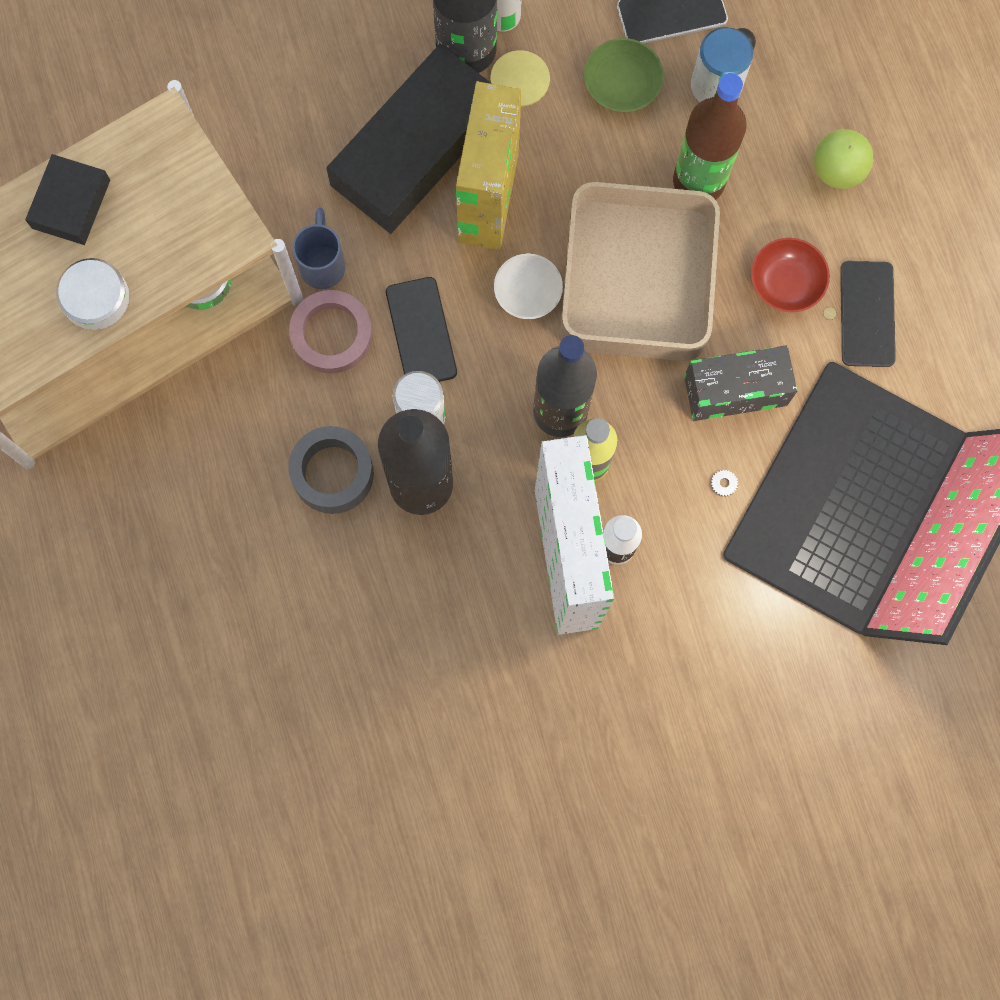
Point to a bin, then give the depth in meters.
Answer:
(641,270), 2.268 meters

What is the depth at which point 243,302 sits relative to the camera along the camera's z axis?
2.24 m

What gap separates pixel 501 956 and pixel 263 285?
963 millimetres

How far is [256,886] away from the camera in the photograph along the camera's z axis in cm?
209.9

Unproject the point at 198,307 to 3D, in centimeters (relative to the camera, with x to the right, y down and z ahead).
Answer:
(-41.6, -26.6, 222.3)

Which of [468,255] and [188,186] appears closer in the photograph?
[188,186]

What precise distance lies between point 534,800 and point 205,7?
1230 millimetres

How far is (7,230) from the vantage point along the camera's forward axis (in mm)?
2045

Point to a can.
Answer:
(92,294)

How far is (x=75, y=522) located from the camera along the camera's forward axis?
7.195 ft

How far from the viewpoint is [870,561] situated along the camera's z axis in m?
2.18

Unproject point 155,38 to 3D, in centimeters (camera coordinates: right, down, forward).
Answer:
(-49.9, -66.9, 233.6)

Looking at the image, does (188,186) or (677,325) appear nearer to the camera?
(188,186)

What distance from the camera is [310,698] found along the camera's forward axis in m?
2.15

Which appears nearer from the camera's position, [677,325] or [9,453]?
[9,453]

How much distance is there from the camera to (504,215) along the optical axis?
87.47 inches

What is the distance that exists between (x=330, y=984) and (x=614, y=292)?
1.01 meters

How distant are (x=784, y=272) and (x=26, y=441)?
1076mm

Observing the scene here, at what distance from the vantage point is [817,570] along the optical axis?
2176 millimetres
